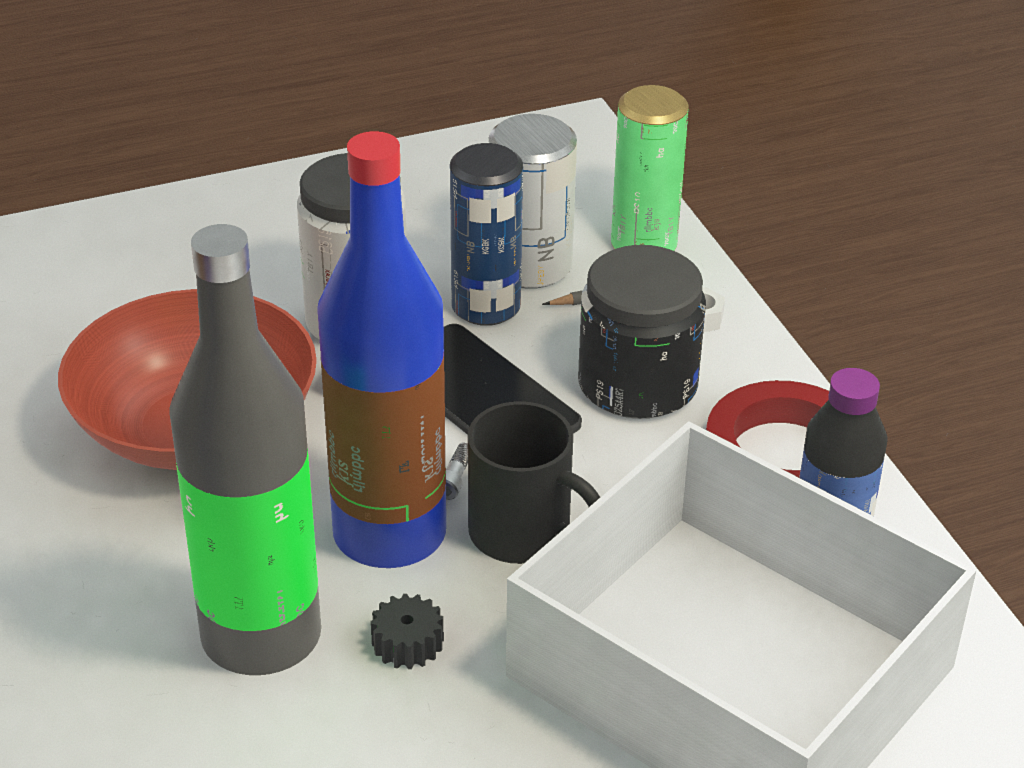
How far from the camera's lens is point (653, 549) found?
4.150ft

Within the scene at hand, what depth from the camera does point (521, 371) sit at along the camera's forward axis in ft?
4.58

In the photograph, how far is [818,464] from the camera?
1207 mm

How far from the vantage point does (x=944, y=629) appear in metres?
1.14

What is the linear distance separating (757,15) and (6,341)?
2367mm

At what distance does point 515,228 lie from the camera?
4.600ft

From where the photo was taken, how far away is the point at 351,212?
3.647ft

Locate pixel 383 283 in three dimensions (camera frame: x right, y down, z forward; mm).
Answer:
(-75, -59, 1124)

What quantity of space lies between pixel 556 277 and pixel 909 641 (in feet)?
1.61

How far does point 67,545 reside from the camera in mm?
1266

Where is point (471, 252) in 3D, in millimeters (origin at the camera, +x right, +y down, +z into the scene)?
(-30, -96, 1405)

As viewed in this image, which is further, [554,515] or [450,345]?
[450,345]

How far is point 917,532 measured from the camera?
1.28 meters

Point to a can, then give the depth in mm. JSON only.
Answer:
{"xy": [543, 193], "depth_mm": 1427}

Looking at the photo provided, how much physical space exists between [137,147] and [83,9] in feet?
1.62

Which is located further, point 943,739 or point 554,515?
point 554,515

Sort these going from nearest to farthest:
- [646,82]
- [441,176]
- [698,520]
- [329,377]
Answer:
[329,377]
[698,520]
[441,176]
[646,82]

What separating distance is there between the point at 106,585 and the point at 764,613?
0.42 metres

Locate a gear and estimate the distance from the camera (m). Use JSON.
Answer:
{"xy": [407, 631], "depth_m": 1.183}
